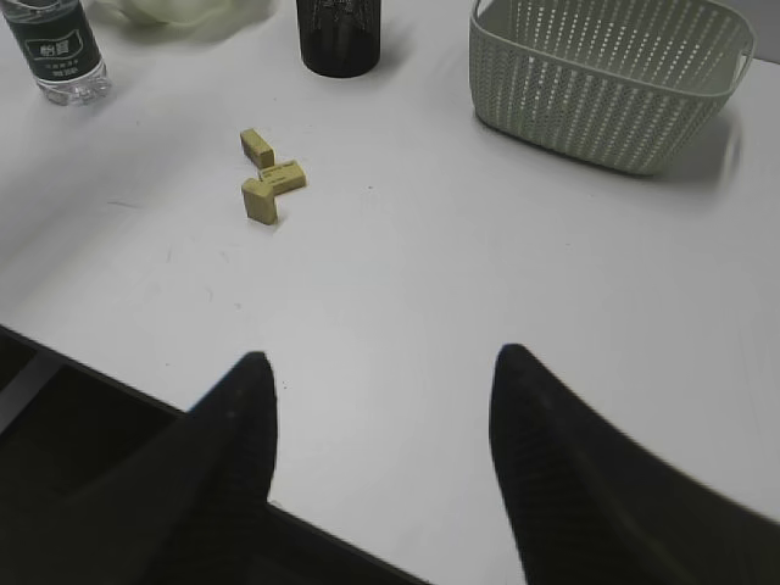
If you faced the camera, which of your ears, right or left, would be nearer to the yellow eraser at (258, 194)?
Right.
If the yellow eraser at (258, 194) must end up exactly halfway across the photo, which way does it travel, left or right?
Right.
